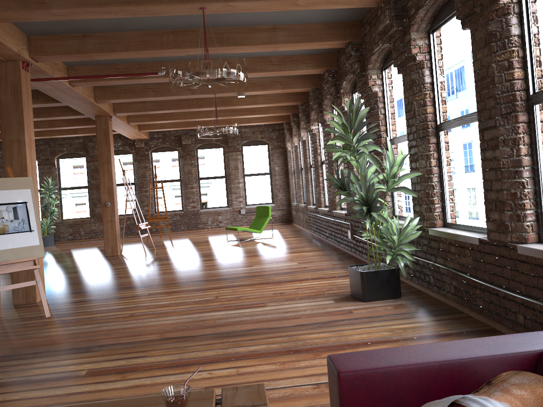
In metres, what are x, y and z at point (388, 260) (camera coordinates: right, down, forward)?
(1.17, 0.79, 4.69)

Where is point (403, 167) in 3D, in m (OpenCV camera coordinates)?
(1.63, -0.18, 5.80)

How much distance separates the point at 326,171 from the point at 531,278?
637 centimetres

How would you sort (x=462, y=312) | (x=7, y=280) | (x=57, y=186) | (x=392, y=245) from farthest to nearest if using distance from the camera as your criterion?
(x=57, y=186) → (x=7, y=280) → (x=392, y=245) → (x=462, y=312)

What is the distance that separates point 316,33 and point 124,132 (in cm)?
823

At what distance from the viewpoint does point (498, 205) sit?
11.5ft

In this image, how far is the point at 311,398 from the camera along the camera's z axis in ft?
8.84

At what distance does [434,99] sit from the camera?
4793 mm

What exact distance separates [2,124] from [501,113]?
5652 millimetres

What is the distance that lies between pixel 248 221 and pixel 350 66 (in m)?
9.52

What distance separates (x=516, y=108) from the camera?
3329 millimetres

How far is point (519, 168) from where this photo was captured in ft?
11.0

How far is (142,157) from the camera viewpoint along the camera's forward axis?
15.1m

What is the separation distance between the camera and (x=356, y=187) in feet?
15.8

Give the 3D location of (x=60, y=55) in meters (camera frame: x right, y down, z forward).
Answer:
(-2.70, -1.62, 6.02)

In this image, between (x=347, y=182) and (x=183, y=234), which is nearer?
(x=347, y=182)

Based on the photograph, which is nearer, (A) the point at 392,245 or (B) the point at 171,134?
(A) the point at 392,245

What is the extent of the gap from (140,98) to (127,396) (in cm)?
696

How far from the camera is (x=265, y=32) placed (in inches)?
246

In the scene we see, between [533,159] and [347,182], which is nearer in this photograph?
[533,159]

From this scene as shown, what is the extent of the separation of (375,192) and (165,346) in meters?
2.66

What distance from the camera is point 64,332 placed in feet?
14.7

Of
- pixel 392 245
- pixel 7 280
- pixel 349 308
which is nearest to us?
pixel 349 308
